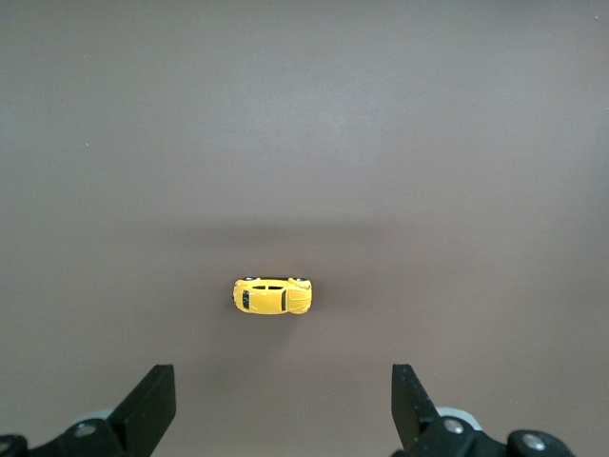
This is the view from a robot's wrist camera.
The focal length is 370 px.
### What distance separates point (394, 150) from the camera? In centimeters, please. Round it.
49

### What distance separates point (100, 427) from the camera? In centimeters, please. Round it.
11

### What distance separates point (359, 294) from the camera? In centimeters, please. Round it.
52

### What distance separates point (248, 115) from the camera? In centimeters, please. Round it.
47

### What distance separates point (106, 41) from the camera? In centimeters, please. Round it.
45

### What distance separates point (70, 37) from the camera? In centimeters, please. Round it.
45

